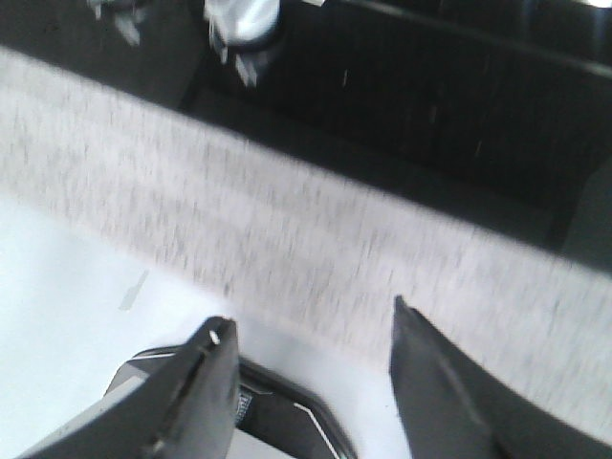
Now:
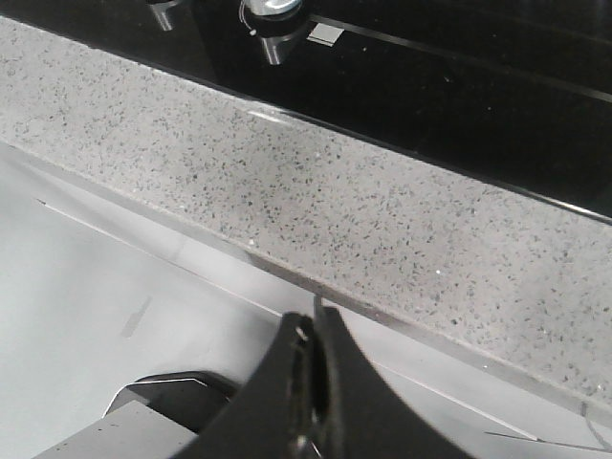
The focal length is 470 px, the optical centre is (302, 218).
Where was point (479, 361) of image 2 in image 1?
hidden
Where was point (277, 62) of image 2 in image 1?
[253, 86]
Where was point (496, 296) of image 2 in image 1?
[477, 355]
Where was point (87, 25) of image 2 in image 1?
[45, 39]
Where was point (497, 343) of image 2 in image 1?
hidden
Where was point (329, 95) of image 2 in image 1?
[306, 126]
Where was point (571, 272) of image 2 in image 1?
[555, 329]
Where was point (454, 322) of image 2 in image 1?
hidden
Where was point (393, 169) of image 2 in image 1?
[373, 211]
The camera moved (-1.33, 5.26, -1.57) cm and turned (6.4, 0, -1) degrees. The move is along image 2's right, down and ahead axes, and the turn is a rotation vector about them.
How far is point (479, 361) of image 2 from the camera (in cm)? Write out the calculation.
Same point in image 1: hidden, so can't triangulate
Estimated depth ≈ 23.6 cm
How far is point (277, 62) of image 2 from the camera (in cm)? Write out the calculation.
Same point in image 1: (253, 86)
Lens distortion: small
Without the rotation = (253, 86) rotated by (-6.4, 0, 1) degrees = (256, 140)
Disparity in y = 140 - 62 = 78 px
Pixels from centre = 140 - 218 = -78 px
Depth = (focal length * move down - pixels from centre * move ahead) / disparity = (470 * 5.26 - (-78) * (-1.57)) / 78 = (2472.2 - 122.46) / 78 = 2349.74 / 78 = 30.1 cm
